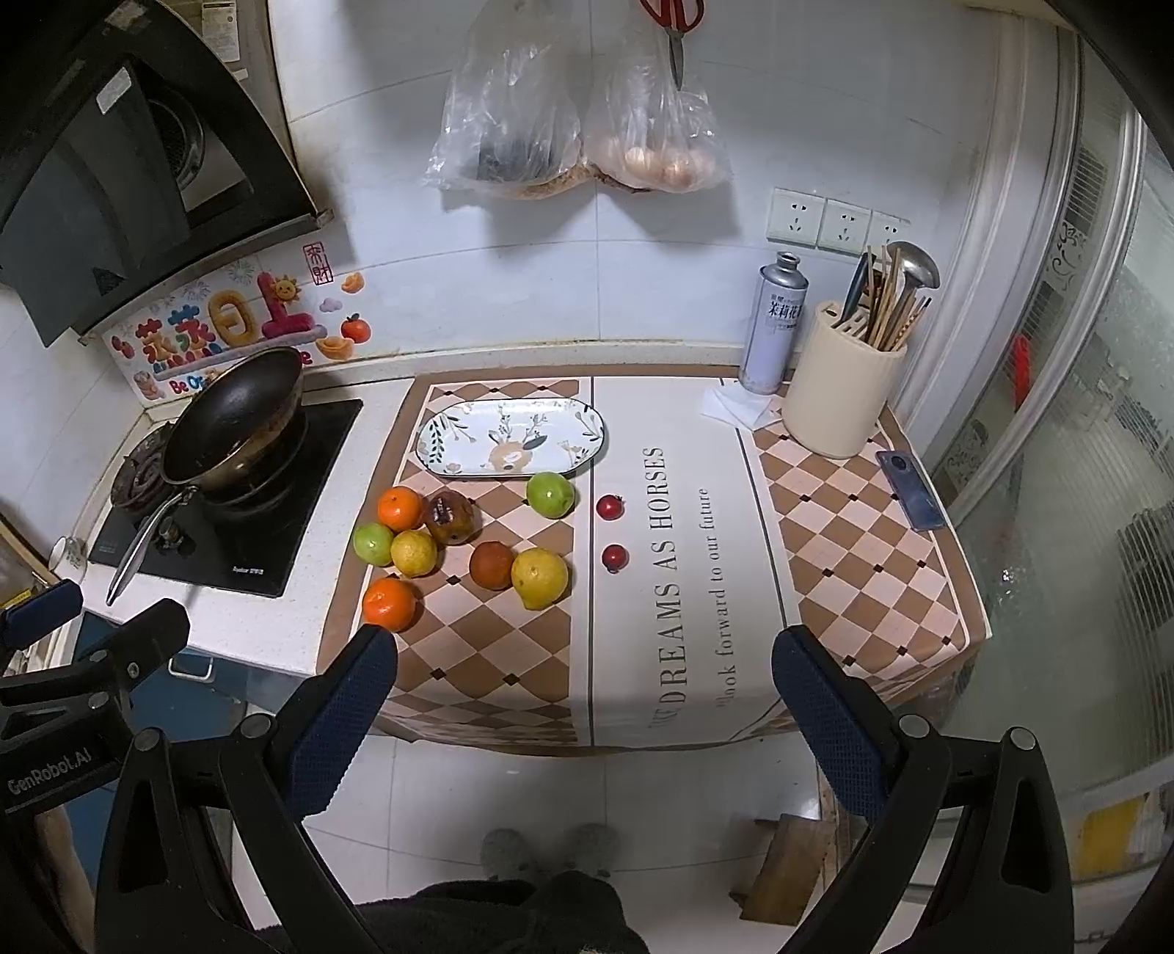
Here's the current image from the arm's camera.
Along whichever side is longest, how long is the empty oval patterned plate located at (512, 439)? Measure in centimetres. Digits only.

28.3

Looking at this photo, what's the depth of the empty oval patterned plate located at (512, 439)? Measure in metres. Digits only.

0.667

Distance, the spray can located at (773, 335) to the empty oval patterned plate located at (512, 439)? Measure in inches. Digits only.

17.2

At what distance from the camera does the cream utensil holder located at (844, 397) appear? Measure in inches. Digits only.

21.6

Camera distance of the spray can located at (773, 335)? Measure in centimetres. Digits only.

63.2

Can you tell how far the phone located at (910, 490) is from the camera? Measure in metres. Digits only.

0.575

